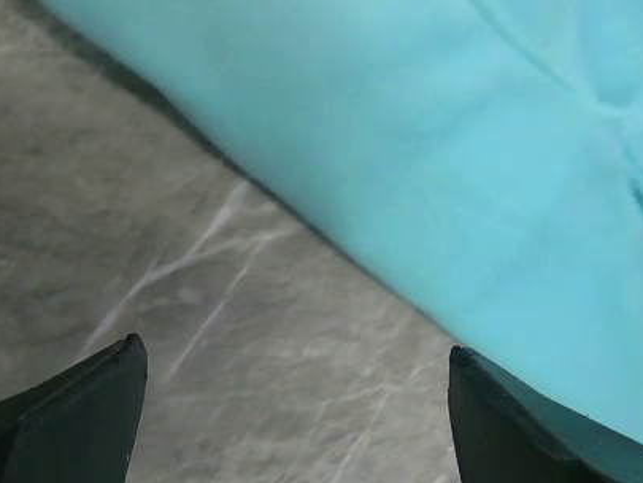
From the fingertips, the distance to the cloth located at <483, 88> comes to 5.7 inches.
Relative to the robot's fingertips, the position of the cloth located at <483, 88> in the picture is higher.
